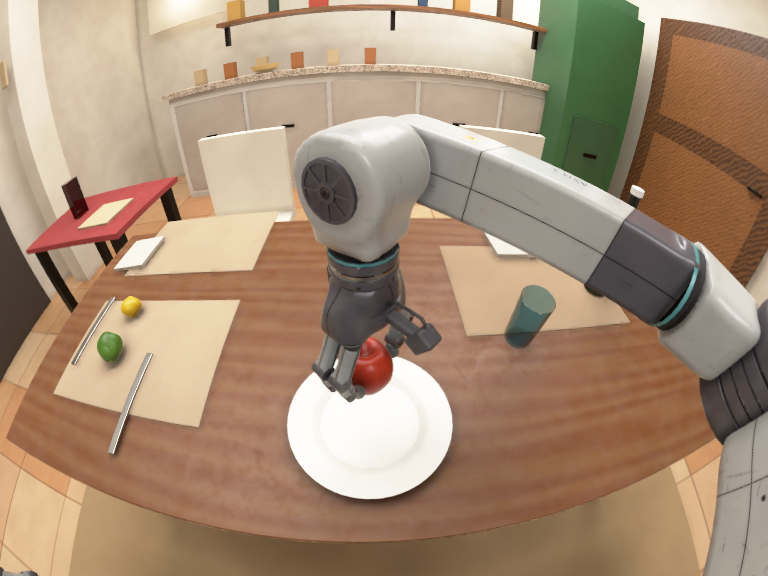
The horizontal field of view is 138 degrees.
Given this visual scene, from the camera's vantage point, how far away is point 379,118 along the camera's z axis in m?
0.20

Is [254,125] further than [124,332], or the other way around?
[254,125]

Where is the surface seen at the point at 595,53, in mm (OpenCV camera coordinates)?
(1796, -1992, 1755)

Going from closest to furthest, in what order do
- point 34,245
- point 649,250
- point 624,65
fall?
point 649,250
point 34,245
point 624,65

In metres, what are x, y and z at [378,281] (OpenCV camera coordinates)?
(-0.004, -0.005, 0.246)

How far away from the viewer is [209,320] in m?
0.63

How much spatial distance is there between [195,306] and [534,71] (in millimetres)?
3472

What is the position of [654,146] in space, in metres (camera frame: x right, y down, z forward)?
(2.668, -1.396, 2.116)

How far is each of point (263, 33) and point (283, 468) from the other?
12.638ft

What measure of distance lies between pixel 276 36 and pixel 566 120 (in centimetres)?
304.4

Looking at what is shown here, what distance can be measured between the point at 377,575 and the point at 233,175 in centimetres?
182.9

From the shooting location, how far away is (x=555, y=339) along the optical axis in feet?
2.00

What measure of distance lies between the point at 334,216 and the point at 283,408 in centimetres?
40.6

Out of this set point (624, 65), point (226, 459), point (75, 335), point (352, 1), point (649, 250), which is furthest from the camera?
point (352, 1)

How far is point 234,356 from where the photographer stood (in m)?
0.57

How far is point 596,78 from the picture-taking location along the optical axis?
75.12 inches

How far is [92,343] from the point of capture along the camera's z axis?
1.801 feet

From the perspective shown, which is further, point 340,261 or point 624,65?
point 624,65

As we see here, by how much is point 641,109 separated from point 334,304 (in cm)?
390.1

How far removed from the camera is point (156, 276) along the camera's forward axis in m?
0.75

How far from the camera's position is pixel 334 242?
0.22 metres

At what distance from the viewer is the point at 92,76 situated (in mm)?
1717

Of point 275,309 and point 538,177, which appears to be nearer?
point 538,177
